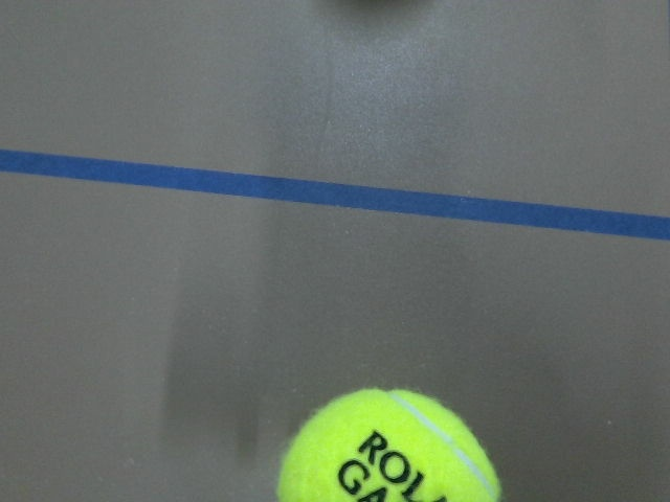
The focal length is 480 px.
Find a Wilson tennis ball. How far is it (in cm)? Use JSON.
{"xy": [378, 445], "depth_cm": 13.6}
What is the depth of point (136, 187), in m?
0.214
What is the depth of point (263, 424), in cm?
19.3
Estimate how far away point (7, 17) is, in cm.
23.2
